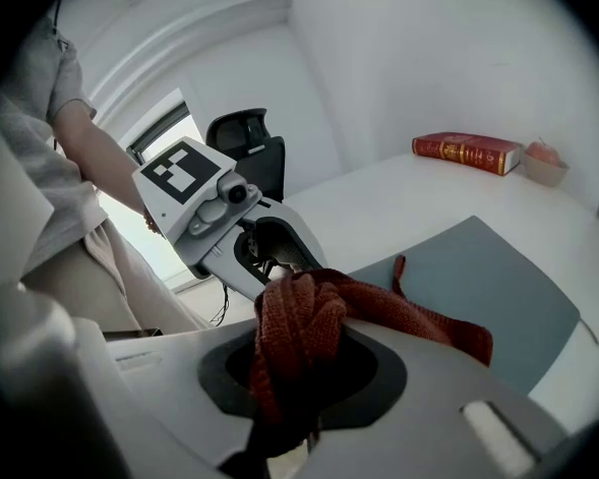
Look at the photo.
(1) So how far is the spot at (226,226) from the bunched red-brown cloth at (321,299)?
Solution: My estimate is 10.6 cm.
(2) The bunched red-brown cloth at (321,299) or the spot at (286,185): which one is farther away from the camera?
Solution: It's the spot at (286,185).
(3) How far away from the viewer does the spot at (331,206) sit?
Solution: Roughly 29.2 cm.
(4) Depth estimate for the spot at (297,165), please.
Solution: The depth is 128.9 cm.
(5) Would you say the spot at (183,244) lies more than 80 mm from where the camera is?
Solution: yes
